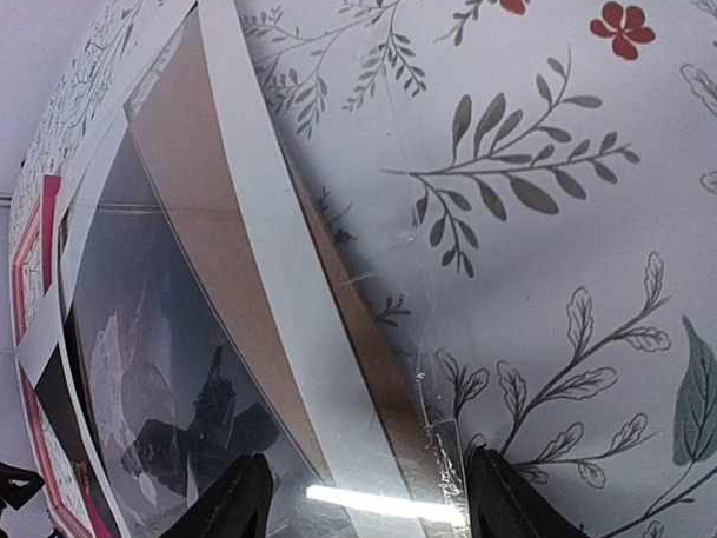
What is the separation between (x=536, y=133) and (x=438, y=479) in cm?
9.5

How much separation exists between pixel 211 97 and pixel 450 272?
13.4 cm

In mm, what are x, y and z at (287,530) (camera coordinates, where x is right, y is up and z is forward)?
(-28, -104, 135)

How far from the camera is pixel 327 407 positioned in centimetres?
12.1

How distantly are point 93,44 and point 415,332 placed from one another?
0.43 metres

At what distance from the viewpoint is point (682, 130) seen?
0.220 feet

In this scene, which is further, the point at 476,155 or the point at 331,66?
the point at 331,66

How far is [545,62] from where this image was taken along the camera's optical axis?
8.5 centimetres

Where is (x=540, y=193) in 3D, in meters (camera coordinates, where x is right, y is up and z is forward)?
(0.043, 0.018, 0.088)

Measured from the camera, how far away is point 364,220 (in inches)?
4.58

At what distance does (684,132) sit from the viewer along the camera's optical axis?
6.7 cm

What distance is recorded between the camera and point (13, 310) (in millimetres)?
521

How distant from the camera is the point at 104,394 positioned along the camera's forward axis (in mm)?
244

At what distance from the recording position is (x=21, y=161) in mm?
584

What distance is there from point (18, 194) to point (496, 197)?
852 mm

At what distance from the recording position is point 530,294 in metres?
0.09

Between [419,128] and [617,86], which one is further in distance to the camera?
[419,128]

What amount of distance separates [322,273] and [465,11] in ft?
0.30

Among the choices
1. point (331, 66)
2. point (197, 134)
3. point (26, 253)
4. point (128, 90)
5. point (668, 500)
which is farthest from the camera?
point (26, 253)

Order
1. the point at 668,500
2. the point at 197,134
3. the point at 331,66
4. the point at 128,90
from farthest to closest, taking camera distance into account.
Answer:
the point at 128,90
the point at 197,134
the point at 331,66
the point at 668,500

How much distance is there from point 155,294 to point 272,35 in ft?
0.45

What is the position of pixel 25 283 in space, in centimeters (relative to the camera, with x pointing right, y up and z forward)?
(-51.9, -2.2, 47.6)
